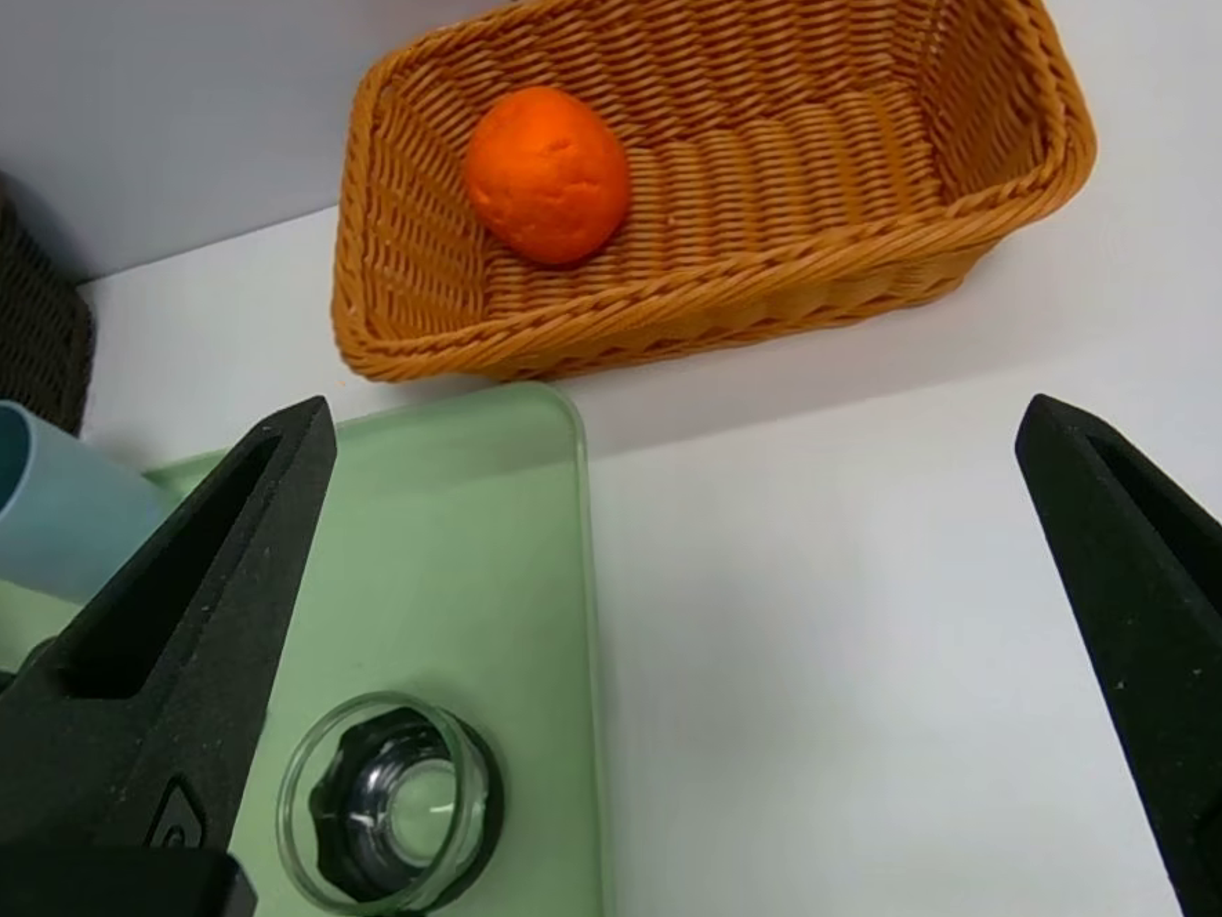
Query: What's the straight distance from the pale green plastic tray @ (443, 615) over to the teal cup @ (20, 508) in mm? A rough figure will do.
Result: 179 millimetres
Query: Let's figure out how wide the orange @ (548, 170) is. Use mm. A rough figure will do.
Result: 75 millimetres
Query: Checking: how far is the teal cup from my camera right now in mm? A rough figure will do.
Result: 366 millimetres
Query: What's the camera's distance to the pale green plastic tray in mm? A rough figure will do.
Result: 401 millimetres
